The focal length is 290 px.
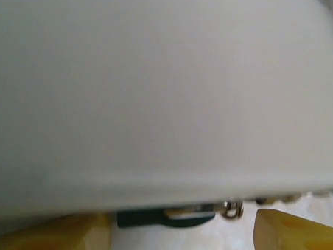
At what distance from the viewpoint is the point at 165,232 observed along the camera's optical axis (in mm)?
124

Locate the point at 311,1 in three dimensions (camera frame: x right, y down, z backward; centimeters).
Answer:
(3.5, -3.0, -6.8)

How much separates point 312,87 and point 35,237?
73mm

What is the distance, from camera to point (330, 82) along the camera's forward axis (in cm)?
6.1

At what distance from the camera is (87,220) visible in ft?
0.27

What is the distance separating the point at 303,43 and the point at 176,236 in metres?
0.10

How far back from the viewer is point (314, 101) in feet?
0.18

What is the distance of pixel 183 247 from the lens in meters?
0.13

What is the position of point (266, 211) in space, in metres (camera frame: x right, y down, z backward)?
(0.030, 0.026, -0.085)

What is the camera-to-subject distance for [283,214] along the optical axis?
8.4 cm

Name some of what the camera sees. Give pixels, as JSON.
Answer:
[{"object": "box", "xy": [170, 48]}]

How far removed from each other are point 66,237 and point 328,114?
0.07 meters

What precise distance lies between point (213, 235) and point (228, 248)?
1.2 centimetres

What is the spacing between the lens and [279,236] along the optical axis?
7.2 cm

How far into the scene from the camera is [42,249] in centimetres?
7.4
